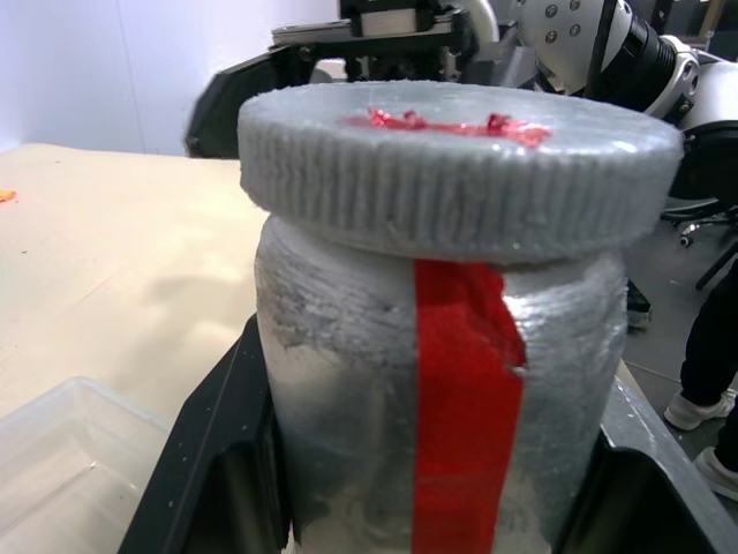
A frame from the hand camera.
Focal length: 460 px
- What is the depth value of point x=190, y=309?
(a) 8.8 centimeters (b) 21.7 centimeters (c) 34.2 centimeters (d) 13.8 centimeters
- c
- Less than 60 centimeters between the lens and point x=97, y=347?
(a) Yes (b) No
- a
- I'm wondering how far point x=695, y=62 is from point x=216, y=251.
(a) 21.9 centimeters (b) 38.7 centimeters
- b
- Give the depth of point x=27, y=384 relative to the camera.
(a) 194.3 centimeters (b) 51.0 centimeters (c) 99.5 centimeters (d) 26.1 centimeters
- d
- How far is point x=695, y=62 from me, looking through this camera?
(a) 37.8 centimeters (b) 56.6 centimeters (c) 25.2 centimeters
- c
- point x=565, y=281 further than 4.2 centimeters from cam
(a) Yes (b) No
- a
